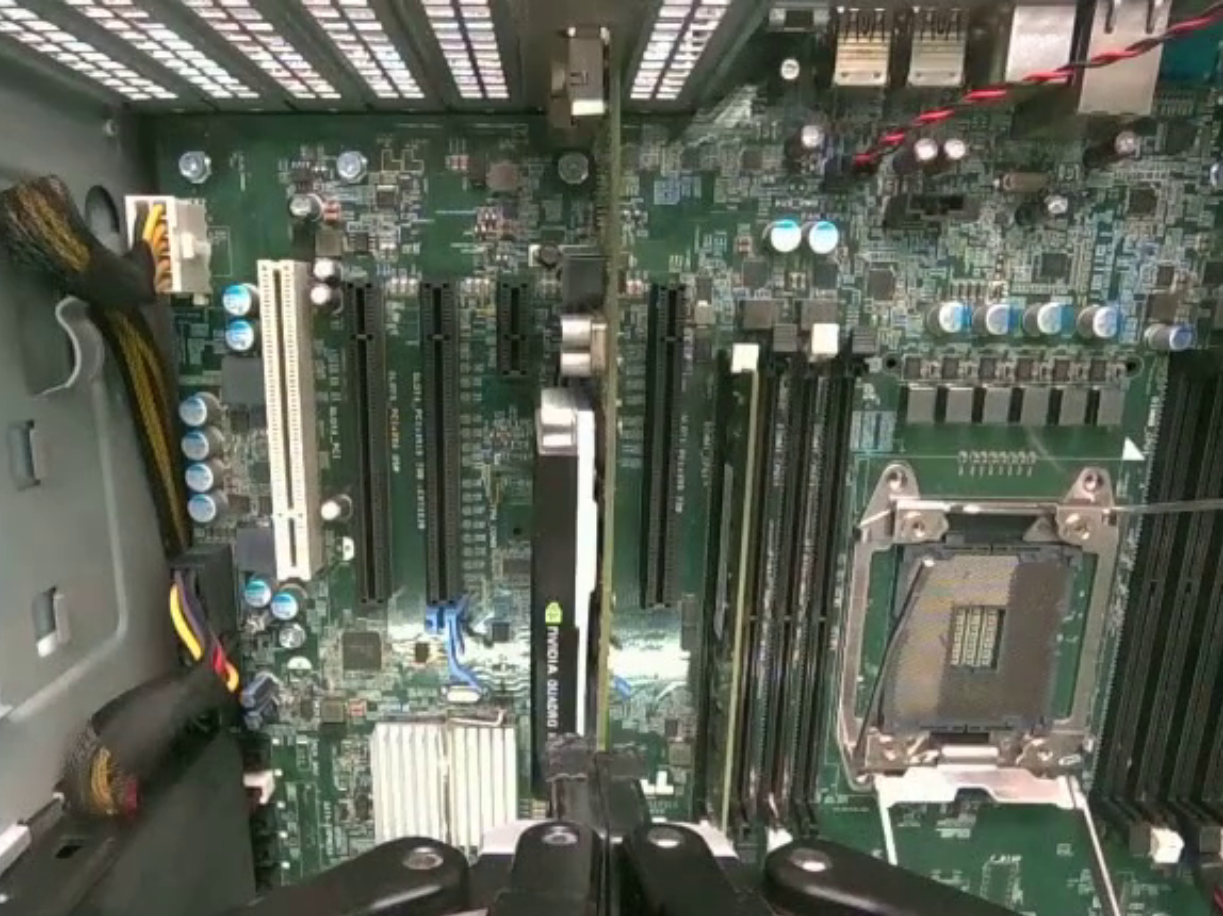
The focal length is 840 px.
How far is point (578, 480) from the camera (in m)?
0.17
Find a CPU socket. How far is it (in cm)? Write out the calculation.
Location: (979, 597)
Edges: (844, 623), (1102, 629)
Apparent size = sqrt((1102 - 844)^2 + (629 - 623)^2) = 258 px
Real size ≈ 7.7 cm
Depth = focal length * real size / apparent size = 840 * 7.7 / 258 = 25.1 cm
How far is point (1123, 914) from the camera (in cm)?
26.9
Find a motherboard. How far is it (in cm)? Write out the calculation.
Location: (704, 446)
Edges: (196, 492), (1142, 521)
Apparent size = sqrt((1142 - 196)^2 + (521 - 492)^2) = 946 px
Real size ≈ 26.9 cm
Depth = focal length * real size / apparent size = 840 * 26.9 / 946 = 23.9 cm
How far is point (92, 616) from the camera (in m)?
0.21
